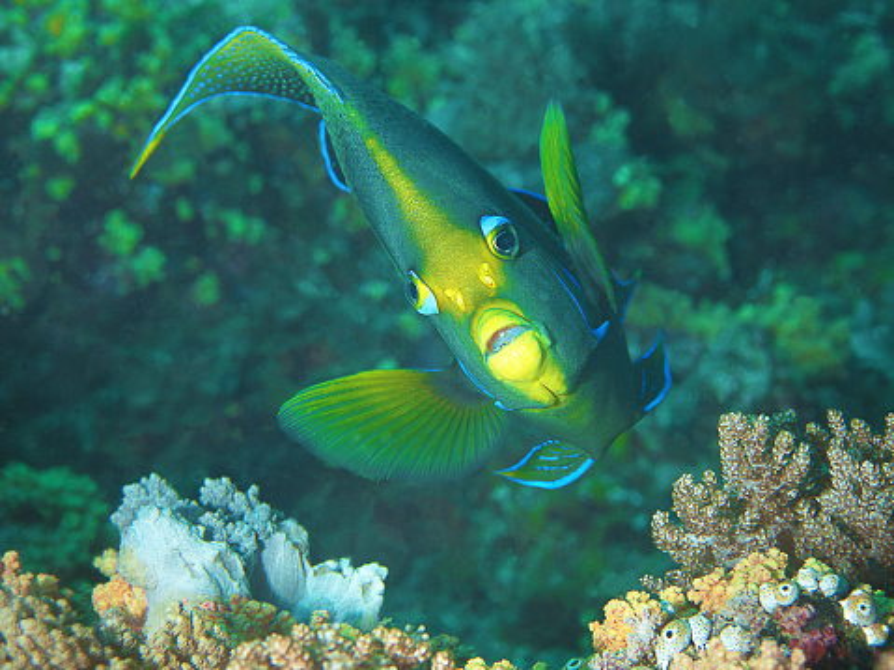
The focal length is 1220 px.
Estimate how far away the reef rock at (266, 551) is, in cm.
60.1
